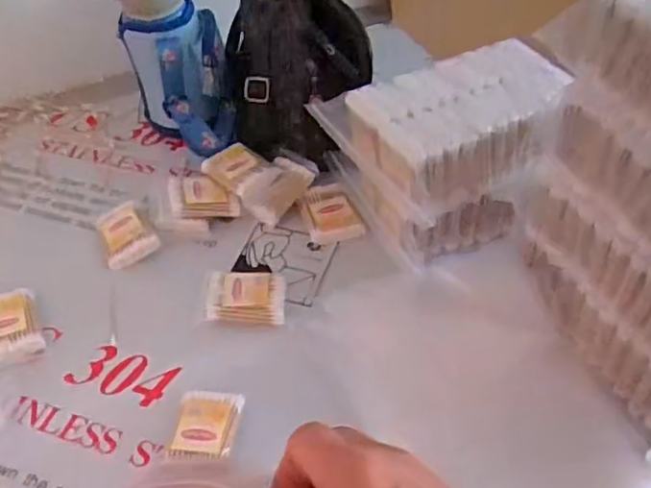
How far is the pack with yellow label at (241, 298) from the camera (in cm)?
61.2
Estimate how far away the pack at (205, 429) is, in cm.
52.5
